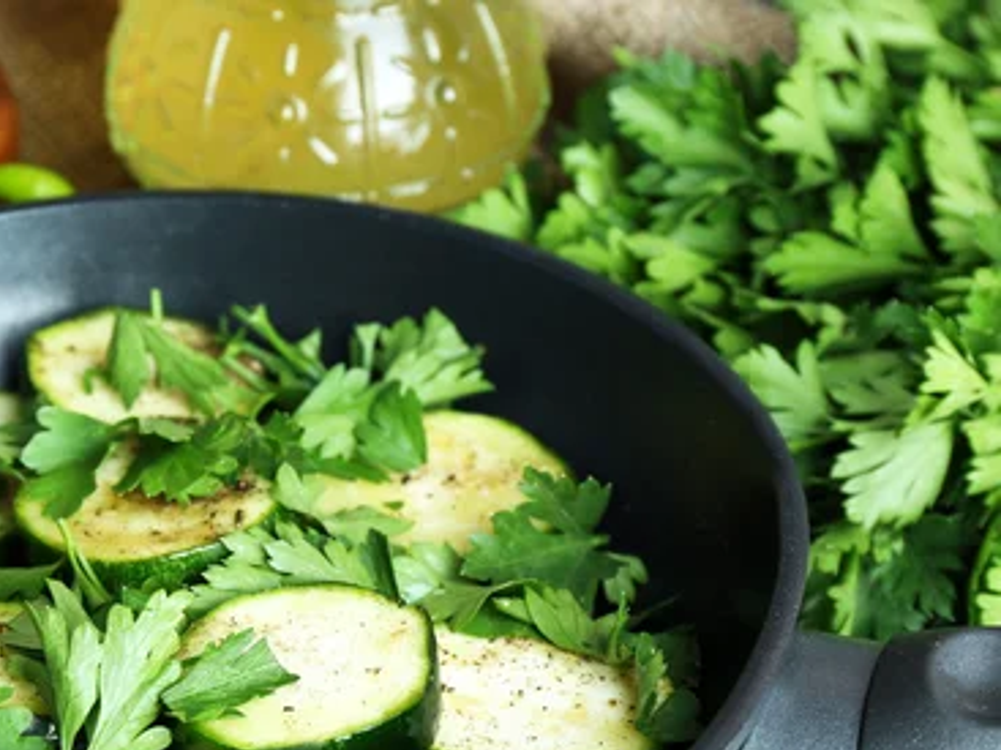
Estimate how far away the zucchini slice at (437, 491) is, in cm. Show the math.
Opposite edges: (318, 505), (566, 469)
Actual size ≈ 4.9 cm
Apparent size = √((566 - 318)² + (505 - 469)²) = 251 px
Focal length ≈ 3370 px
Distance = focal length × actual size / apparent size = 3370 × 4.9 / 251 = 65.8 cm
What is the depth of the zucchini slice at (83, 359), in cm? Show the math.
Opposite edges: (27, 374), (187, 403)
Actual size ≈ 3.3 cm
Apparent size = √((187 - 27)² + (403 - 374)²) = 163 px
Distance = focal length × actual size / apparent size = 3370 × 3.3 / 163 = 68.2 cm
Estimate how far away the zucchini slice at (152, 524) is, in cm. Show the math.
Opposite edges: (13, 505), (272, 500)
Actual size ≈ 4.8 cm
Apparent size = √((272 - 13)² + (505 - 500)²) = 259 px
Distance = focal length × actual size / apparent size = 3370 × 4.8 / 259 = 62.5 cm
